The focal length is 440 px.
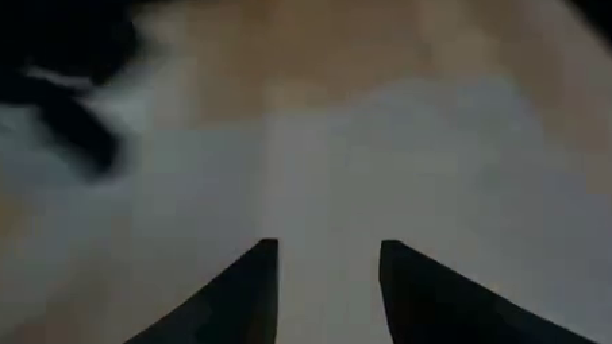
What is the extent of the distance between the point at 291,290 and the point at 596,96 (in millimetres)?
243

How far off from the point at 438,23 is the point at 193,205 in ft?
0.846

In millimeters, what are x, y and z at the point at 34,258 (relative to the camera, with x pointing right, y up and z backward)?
(-166, -53, -257)

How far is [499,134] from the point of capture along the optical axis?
0.961ft

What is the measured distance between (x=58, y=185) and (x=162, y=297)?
0.131 meters

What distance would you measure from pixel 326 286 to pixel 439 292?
16.1 cm

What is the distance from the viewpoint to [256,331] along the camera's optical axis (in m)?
0.072

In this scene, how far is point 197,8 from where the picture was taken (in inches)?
17.67

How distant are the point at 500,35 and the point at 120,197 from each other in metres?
0.315

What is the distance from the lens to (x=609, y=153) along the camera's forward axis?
27.1 centimetres

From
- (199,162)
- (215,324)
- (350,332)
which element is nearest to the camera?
(215,324)

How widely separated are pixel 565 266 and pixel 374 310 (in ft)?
0.333

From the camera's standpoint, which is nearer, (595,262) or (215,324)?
(215,324)

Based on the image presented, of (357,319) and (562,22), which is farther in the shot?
(562,22)

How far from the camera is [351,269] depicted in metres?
0.238

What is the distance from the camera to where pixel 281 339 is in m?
0.213

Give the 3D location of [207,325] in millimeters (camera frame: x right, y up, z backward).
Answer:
(-14, -22, -62)

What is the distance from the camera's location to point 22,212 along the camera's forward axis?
28.4 cm

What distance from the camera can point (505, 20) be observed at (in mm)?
369

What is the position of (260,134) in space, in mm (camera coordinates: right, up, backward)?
(-33, 27, -313)

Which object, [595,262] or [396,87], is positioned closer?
[595,262]

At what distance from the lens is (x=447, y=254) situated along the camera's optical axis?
239mm

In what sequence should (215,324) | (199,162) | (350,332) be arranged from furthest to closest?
(199,162) > (350,332) > (215,324)
